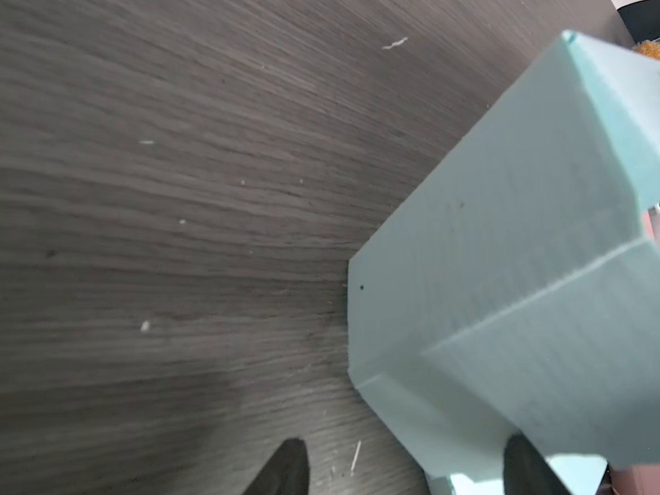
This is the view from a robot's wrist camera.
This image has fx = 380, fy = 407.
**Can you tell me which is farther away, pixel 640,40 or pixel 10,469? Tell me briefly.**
That's pixel 640,40.

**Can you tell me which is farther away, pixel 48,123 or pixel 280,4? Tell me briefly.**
That's pixel 280,4.

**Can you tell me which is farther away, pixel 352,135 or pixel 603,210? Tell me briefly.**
That's pixel 352,135.

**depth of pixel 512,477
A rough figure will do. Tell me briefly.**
Roughly 8 cm from the viewpoint.

